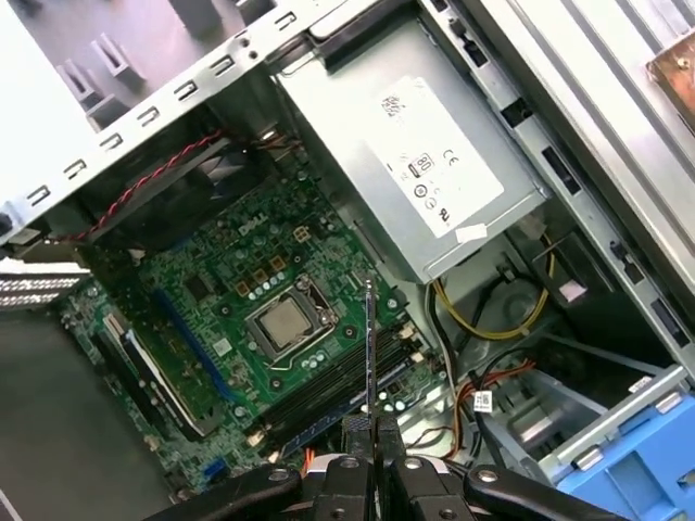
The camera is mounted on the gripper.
* **lens-to-spot at x=633, y=327 distance:** 9 in.
* **lens-to-spot at x=257, y=496 distance:** 4 in.
* **lens-to-spot at x=350, y=59 distance:** 9 in.
* **lens-to-spot at x=501, y=150 distance:** 9 in.
* **lens-to-spot at x=203, y=257 distance:** 14 in.
* **lens-to-spot at x=229, y=443 distance:** 14 in.
